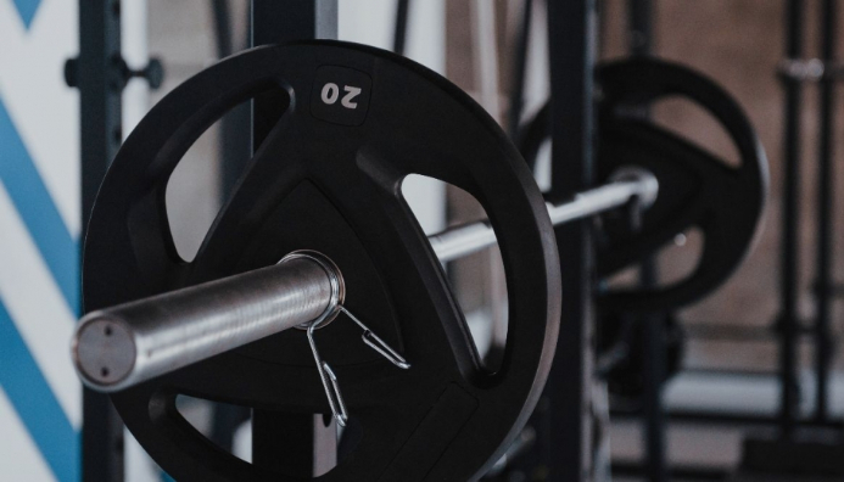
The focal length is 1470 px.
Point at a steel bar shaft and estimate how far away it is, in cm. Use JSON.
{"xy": [268, 298], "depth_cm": 160.2}
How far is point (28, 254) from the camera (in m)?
2.884
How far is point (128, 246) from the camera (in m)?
1.791
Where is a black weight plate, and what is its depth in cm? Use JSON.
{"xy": [676, 175], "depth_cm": 311.6}
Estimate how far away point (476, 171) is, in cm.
171.3
